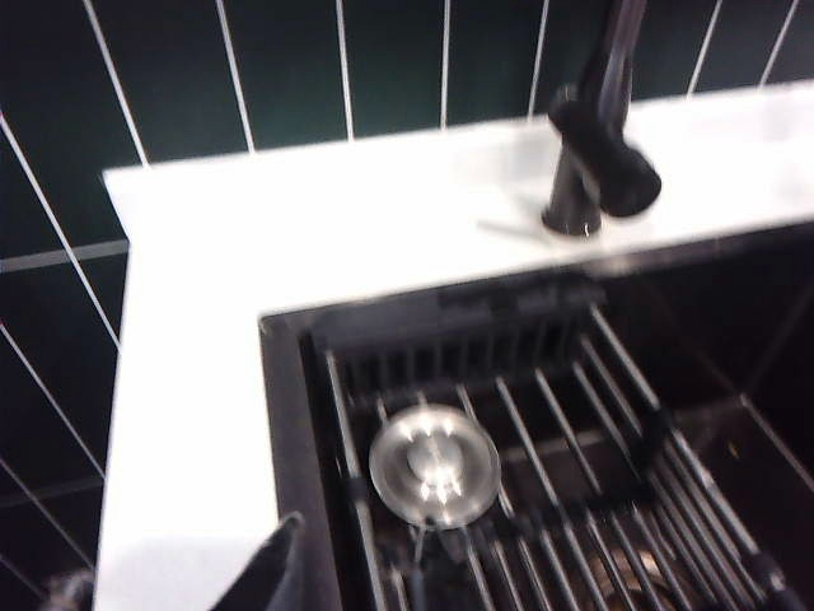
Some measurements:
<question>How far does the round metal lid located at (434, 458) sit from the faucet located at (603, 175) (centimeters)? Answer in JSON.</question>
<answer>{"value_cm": 21.3}</answer>
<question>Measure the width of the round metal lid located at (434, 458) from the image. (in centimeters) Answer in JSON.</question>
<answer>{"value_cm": 8.7}</answer>
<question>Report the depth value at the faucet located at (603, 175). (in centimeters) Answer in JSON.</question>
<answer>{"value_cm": 37.0}</answer>
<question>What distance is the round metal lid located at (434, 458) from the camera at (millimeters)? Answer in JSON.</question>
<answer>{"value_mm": 377}</answer>
